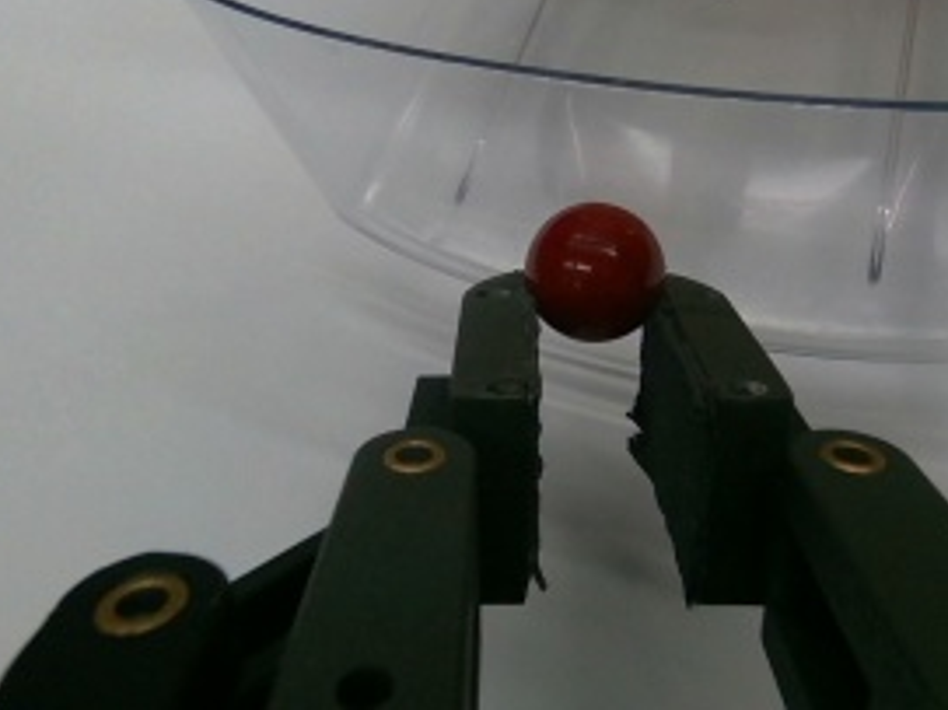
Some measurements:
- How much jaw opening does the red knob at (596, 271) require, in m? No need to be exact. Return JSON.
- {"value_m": 0.02}
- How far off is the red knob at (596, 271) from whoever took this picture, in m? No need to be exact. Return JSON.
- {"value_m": 0.09}
